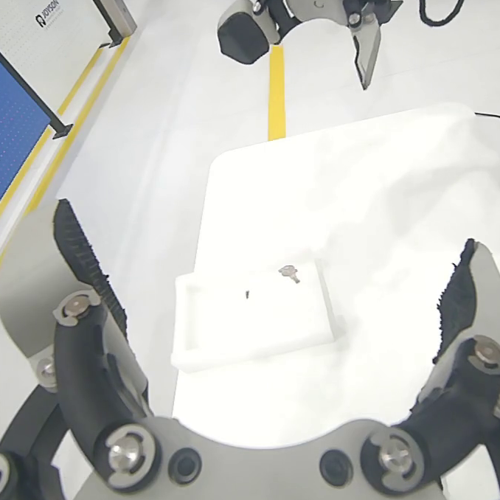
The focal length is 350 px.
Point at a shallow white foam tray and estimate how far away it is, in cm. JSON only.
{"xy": [220, 326], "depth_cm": 58.9}
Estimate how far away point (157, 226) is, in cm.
176.6
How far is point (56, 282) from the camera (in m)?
0.086
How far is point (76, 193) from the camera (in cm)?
217.4
